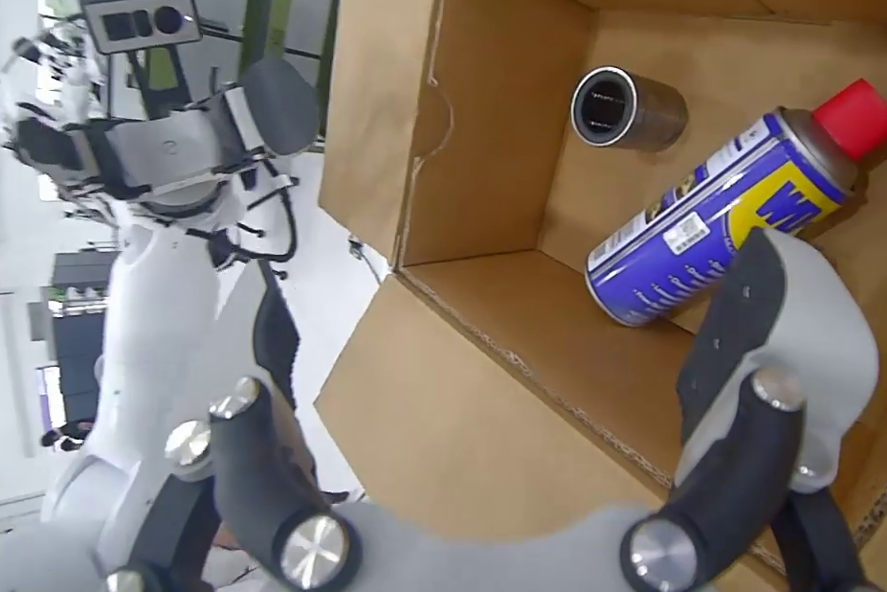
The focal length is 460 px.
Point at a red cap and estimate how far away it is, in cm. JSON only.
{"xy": [857, 116], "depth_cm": 21.6}
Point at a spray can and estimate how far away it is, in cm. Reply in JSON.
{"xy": [789, 169], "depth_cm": 22.7}
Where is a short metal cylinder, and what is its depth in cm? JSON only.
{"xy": [620, 109], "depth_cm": 31.0}
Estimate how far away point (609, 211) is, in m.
0.385
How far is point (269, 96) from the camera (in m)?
0.276
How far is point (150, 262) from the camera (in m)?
0.361
